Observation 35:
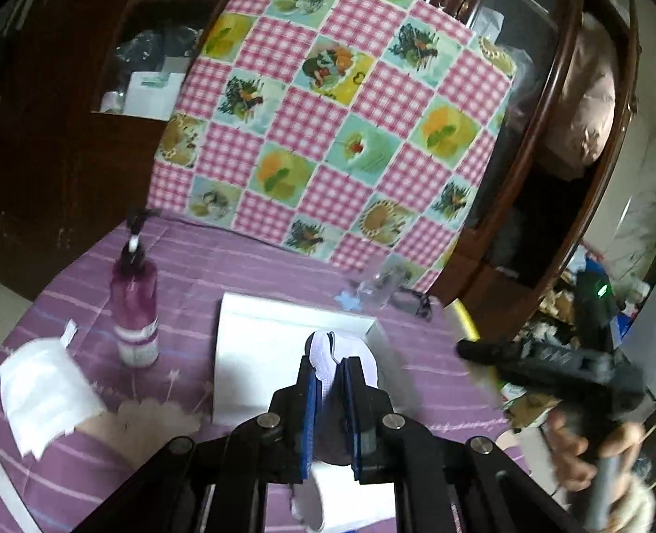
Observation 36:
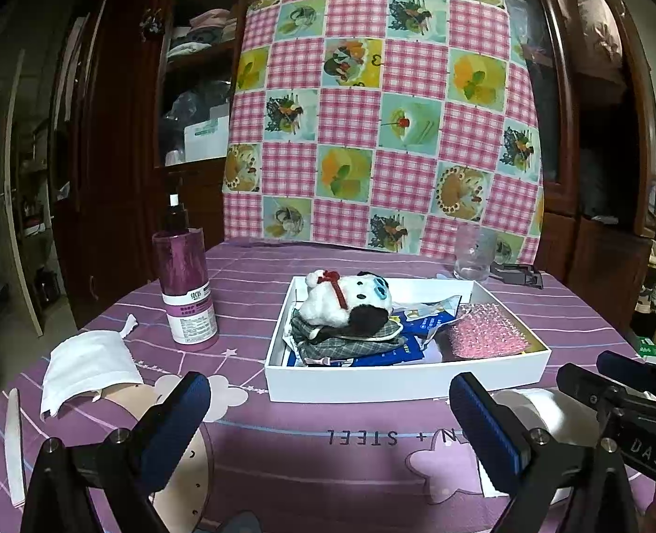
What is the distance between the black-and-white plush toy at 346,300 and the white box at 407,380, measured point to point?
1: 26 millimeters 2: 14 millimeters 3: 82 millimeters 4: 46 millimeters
3: 82 millimeters
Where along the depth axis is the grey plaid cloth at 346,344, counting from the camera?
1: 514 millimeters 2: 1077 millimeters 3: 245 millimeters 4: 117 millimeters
3: 245 millimeters
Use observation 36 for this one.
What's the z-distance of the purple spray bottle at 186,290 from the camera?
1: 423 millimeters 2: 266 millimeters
2: 266 millimeters
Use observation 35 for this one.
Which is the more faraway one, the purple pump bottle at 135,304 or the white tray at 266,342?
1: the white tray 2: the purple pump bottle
1: the white tray
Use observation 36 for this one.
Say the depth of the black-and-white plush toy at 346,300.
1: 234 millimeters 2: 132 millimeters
1: 234 millimeters
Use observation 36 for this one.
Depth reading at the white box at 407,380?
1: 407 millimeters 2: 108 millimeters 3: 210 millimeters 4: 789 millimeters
3: 210 millimeters
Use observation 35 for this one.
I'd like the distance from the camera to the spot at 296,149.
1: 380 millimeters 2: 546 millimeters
2: 546 millimeters
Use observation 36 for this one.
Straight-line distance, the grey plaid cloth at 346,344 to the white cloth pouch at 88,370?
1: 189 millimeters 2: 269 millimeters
2: 269 millimeters
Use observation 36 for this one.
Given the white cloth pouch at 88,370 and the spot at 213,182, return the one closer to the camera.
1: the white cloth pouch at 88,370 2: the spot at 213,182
1: the white cloth pouch at 88,370
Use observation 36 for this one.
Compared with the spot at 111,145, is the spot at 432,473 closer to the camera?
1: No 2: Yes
2: Yes
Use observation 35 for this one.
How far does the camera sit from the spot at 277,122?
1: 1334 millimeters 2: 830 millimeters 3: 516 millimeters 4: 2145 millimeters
3: 516 millimeters
